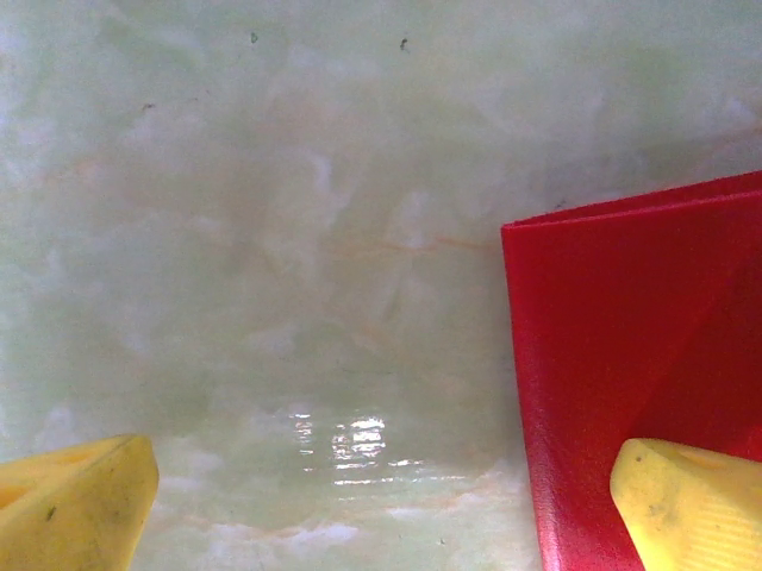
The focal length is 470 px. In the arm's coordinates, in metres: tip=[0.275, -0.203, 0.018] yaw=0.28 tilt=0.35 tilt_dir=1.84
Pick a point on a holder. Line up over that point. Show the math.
Holder: at (619, 357)
Going straight down, the gripper lands at: (386, 414)
Offset right in the picture ≈ 0.043 m
Offset up in the picture ≈ 0.019 m
Picture right, in the arm's axes = (cos(yaw), sin(yaw)) = (cos(0.28), sin(0.28)) = (0.961, 0.276)
Picture up, in the arm's axes = (-sin(yaw), cos(yaw)) = (-0.276, 0.961)
Move = offset right · picture right + offset up · picture up = 0.043 · (0.961, 0.276) + 0.019 · (-0.276, 0.961) = (0.036, 0.030) m
Target = tip + move = (0.275, -0.203) + (0.036, 0.030) = (0.311, -0.173) m
Distance to move = √(0.036² + 0.030²) = 0.047 m
Lined up to begin with (within 0.02 m)? 0.047 ≥ 0.02, so no
